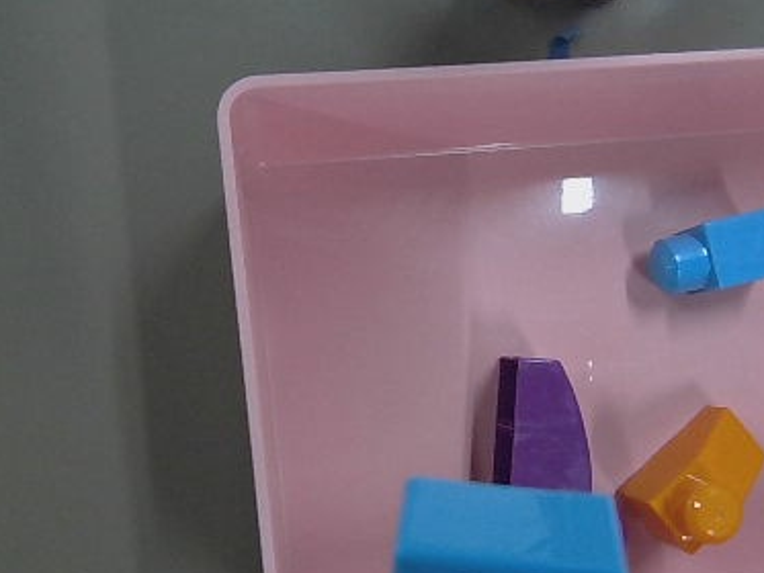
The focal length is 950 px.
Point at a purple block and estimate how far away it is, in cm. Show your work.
Pixel: (541, 445)
Edges: (496, 424), (582, 424)
Apparent size = 582 - 496 = 86 px
Real size ≈ 3.8 cm
Depth = focal length * real size / apparent size = 950 * 3.8 / 86 = 42.0 cm
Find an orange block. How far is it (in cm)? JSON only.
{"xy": [691, 490], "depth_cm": 41.1}
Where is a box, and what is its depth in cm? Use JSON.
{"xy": [437, 224], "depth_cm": 44.5}
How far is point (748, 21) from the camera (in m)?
0.482
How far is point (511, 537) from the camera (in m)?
0.150
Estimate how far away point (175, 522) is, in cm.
41.7
